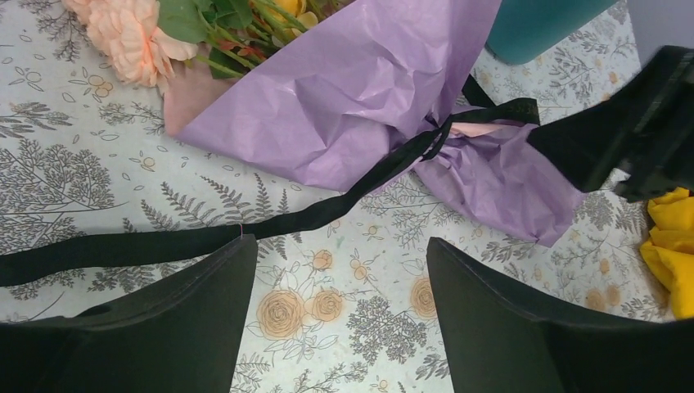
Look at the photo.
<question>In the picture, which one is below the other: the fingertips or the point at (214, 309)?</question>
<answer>the point at (214, 309)</answer>
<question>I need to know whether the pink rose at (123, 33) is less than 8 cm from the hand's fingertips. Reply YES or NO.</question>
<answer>NO</answer>
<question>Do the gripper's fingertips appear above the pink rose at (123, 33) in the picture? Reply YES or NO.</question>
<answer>NO</answer>
